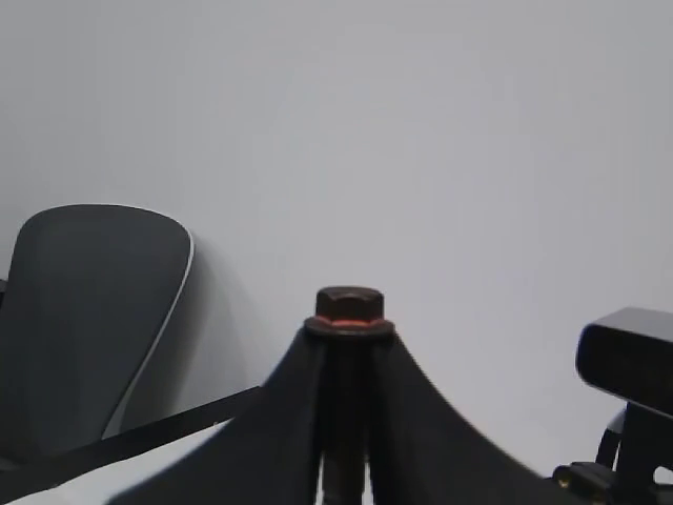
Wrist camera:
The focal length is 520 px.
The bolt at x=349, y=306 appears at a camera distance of 113 mm.
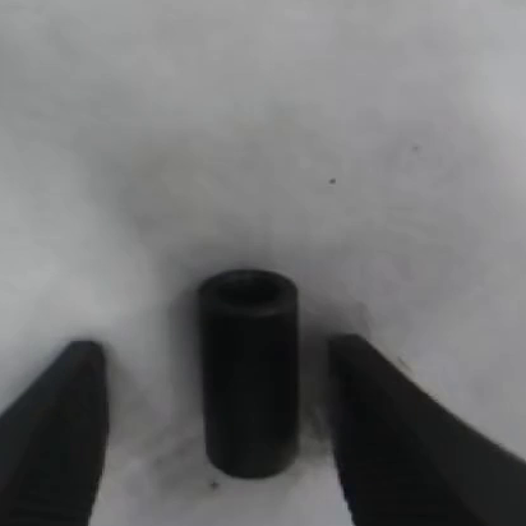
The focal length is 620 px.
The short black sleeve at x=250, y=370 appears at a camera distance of 111 mm.
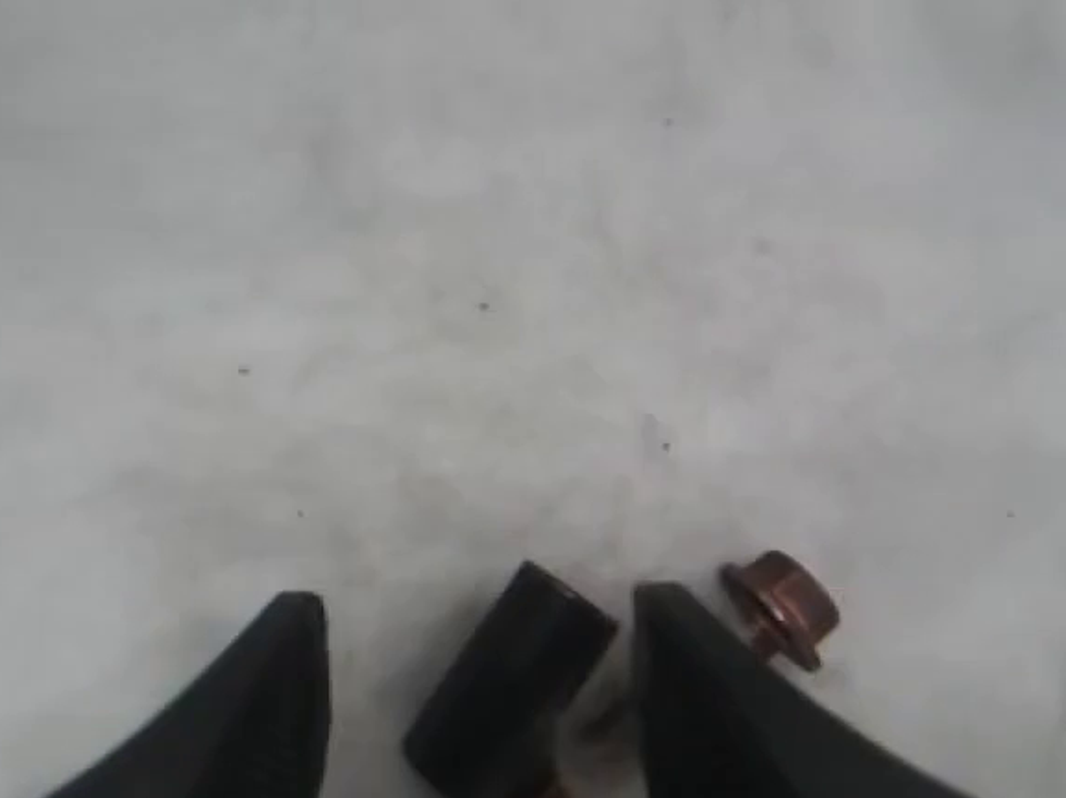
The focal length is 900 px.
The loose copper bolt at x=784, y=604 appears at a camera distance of 140 mm.
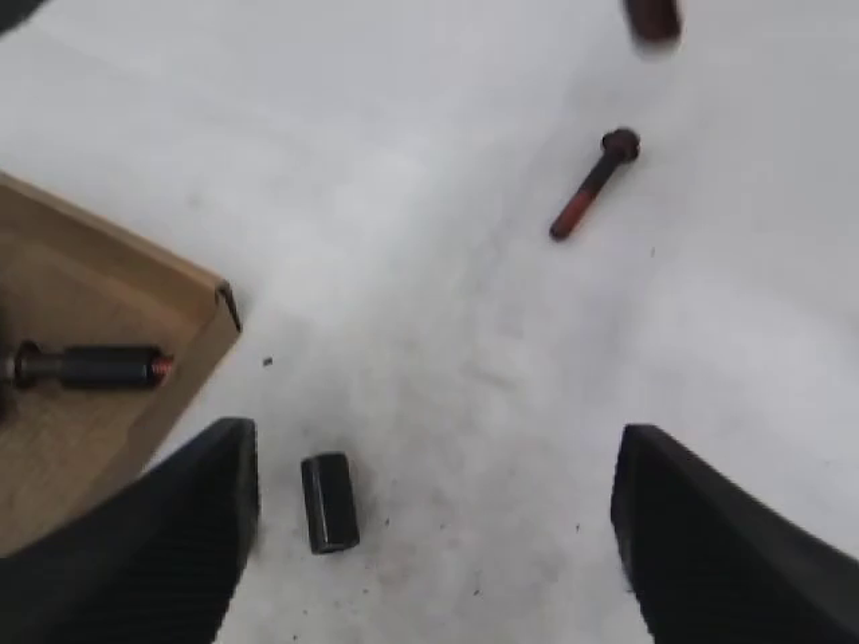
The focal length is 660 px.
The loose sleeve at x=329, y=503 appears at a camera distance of 232 mm.
